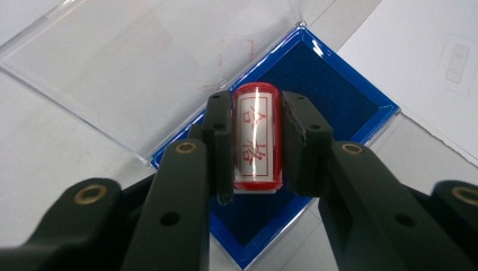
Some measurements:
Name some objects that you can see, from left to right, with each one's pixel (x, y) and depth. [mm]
blue ink pad: [355, 110]; 150 mm
white paper: [423, 55]; 172 mm

